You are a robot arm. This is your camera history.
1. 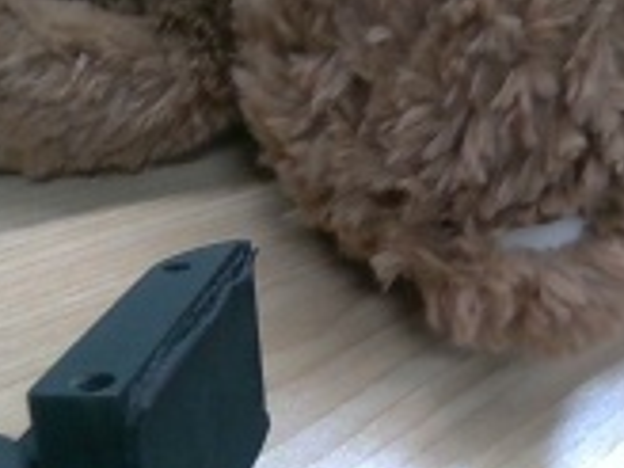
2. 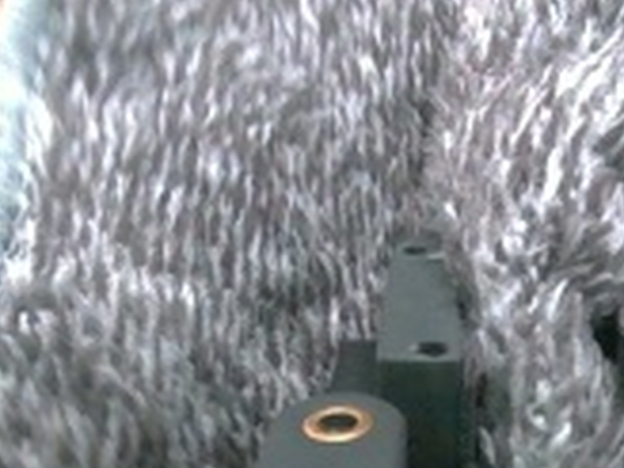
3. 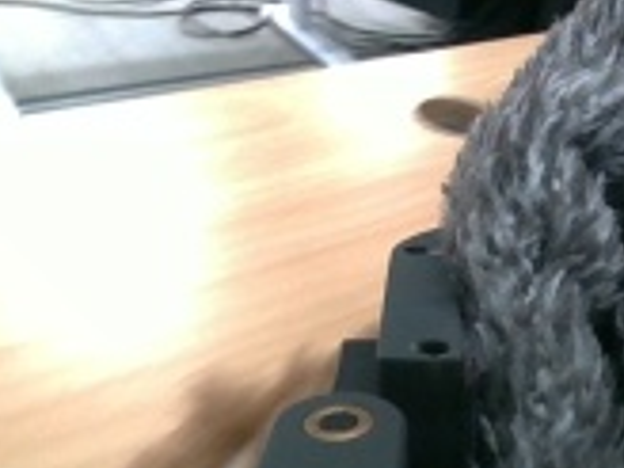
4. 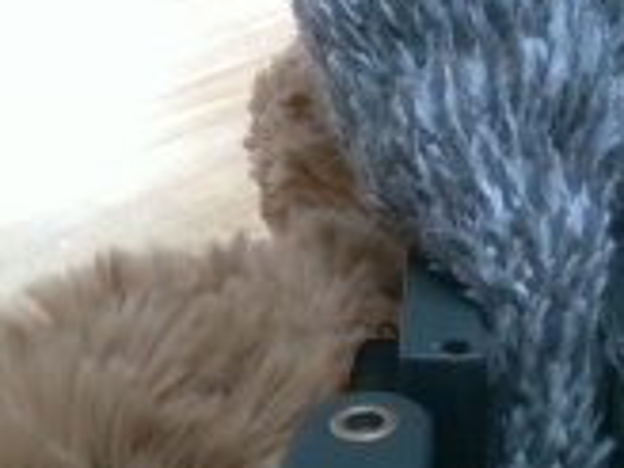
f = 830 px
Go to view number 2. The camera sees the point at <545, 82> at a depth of 9.6 cm.
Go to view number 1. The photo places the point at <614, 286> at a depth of 17.2 cm.
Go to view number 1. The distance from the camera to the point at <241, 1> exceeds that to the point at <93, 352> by 12.3 cm.
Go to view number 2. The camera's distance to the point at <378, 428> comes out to 7.3 cm.
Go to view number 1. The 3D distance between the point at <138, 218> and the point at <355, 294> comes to 5.9 cm.
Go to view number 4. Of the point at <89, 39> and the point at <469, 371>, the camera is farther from the point at <89, 39>.
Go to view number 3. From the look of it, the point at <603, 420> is 7.9 cm from the camera.
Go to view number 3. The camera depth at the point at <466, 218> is 9.6 cm.
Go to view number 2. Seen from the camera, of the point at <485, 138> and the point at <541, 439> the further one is the point at <485, 138>.
